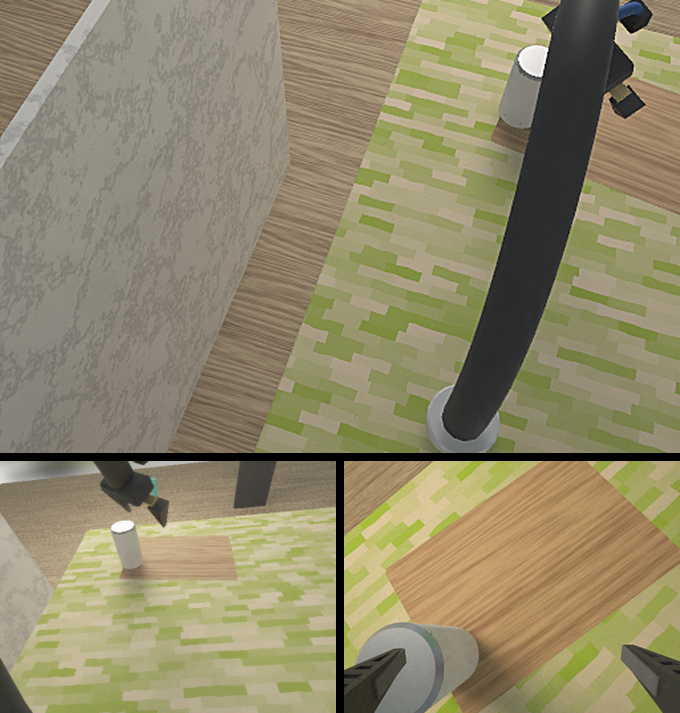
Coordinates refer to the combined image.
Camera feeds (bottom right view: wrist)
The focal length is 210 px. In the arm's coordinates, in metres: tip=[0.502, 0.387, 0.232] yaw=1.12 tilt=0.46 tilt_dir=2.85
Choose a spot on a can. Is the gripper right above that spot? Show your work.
Can: at (423, 668)
Spot straight below the gripper: (520, 641)
Error right in the picture ≈ -0.061 m
Error up in the picture ≈ -0.012 m
Picture right, in the arm's axes = (cos(yaw), sin(yaw)) = (cos(1.12), sin(1.12)) = (0.436, 0.900)
Picture up, in the arm's axes = (-sin(yaw), cos(yaw)) = (-0.900, 0.436)
Move = error right × picture right + error up × picture up = -0.061 × (0.436, 0.900) + (-0.012) × (-0.900, 0.436) = (-0.016, -0.060) m
New position = tip + move = (0.502, 0.387) + (-0.016, -0.060) = (0.486, 0.327) m
Length of the move = √((-0.016)² + (-0.060)²) = 0.062 m
Lined up (within 0.02 m)? 0.062 ≥ 0.02, so no
